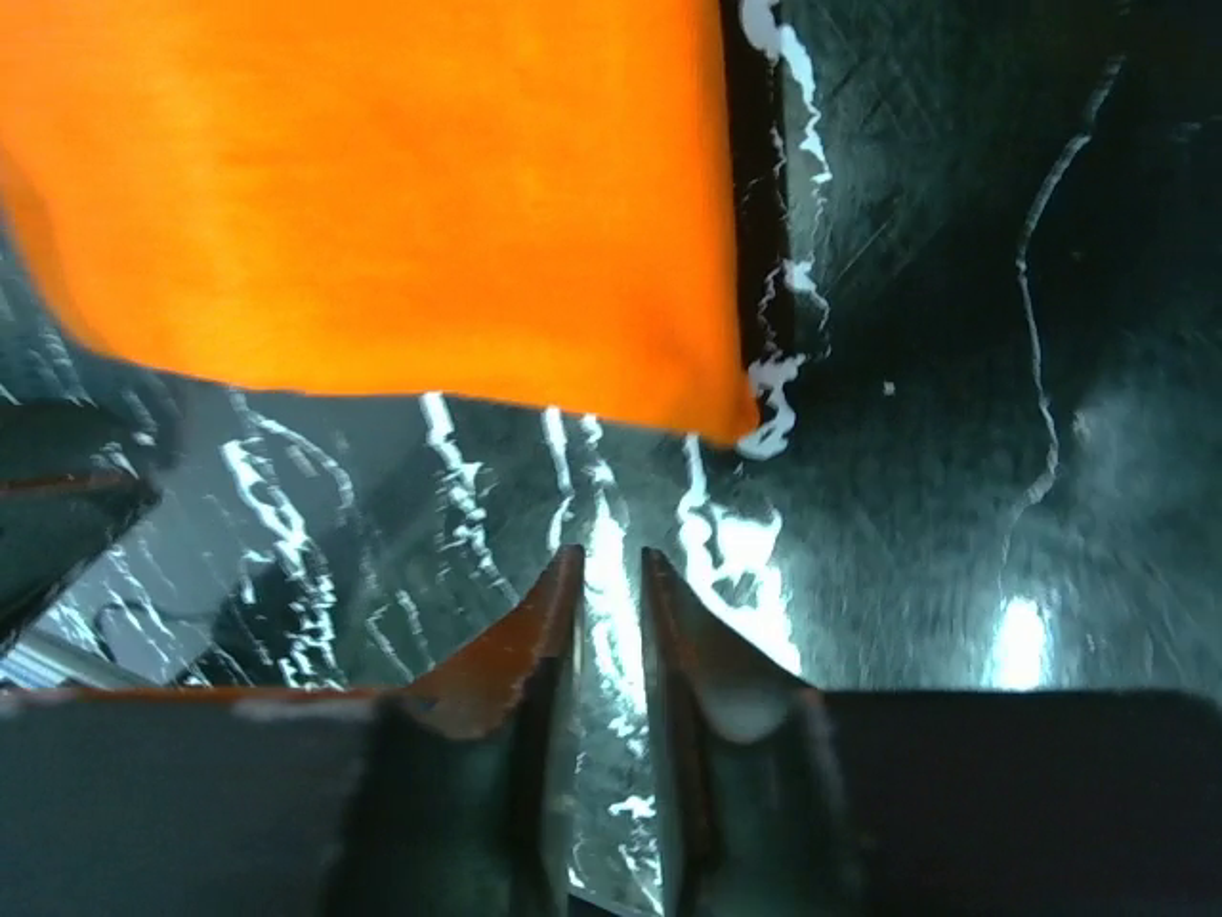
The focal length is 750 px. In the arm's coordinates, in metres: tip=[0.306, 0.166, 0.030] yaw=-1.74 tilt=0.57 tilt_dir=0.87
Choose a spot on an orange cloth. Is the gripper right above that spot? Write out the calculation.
Orange cloth: at (358, 195)
Where the gripper would land: (659, 505)
Gap right in the picture ≈ -0.052 m
Gap up in the picture ≈ 0.065 m
Picture right, in the arm's axes = (cos(yaw), sin(yaw)) = (cos(-1.74), sin(-1.74)) = (-0.168, -0.986)
Picture up, in the arm's axes = (-sin(yaw), cos(yaw)) = (0.986, -0.168)
Move = gap right · picture right + gap up · picture up = -0.052 · (-0.168, -0.986) + 0.065 · (0.986, -0.168) = (0.073, 0.040) m
New position = tip + move = (0.306, 0.166) + (0.073, 0.040) = (0.379, 0.206) m
Distance to move = √(0.073² + 0.040²) = 0.083 m
Lined up (within 0.02 m)? 0.083 ≥ 0.02, so no
